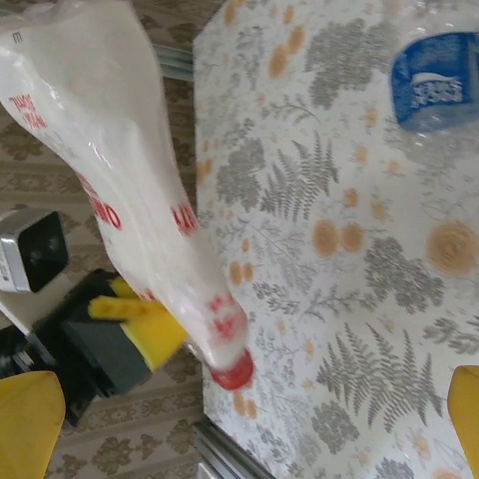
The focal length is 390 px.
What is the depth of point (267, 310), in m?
0.527
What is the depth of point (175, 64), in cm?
76.6
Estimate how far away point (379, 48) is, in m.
0.352
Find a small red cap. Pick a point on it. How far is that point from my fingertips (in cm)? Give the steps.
Where the fingertips would meet: pixel (256, 387), depth ≈ 9.3 cm
Small red cap: pixel (234, 378), depth ≈ 24.6 cm
Ahead = object depth - fingertip depth = 24.6 - 9.3 = 15.3 cm
Right of the fingertips ≈ -1.2 cm
Down from the fingertips ≈ 5.3 cm
Total distance = √(ahead² + right² + down²) = √(15.3² + (-1.2)² + 5.3²) = 16.2 cm
